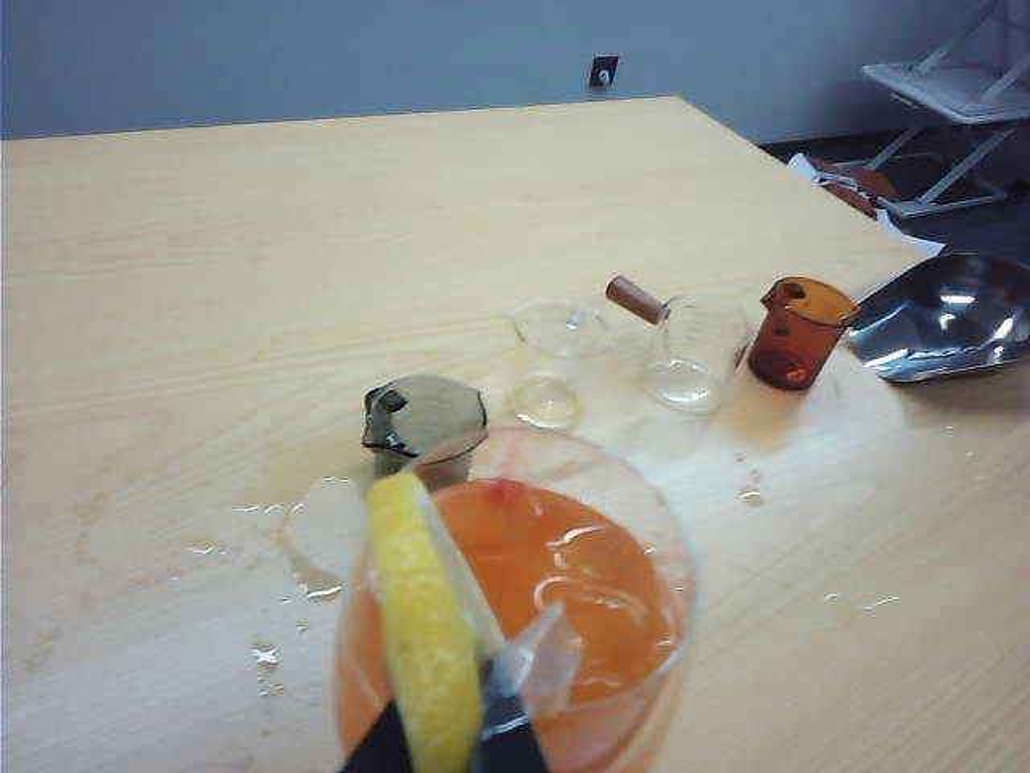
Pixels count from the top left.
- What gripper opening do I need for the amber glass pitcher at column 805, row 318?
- around 4.9 cm
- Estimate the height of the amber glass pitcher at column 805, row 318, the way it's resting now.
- around 6.2 cm
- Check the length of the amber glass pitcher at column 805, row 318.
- around 7.9 cm
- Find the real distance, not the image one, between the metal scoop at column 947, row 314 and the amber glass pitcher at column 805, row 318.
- around 20.2 cm
